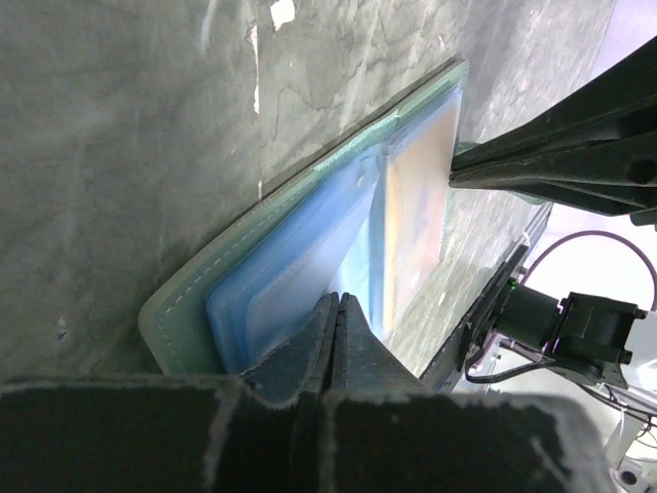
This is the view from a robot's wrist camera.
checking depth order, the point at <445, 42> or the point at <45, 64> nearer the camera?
The point at <45, 64>
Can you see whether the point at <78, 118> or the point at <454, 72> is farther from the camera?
The point at <454, 72>
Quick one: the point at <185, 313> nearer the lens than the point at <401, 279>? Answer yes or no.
Yes
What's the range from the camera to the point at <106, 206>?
About 7.8 centimetres
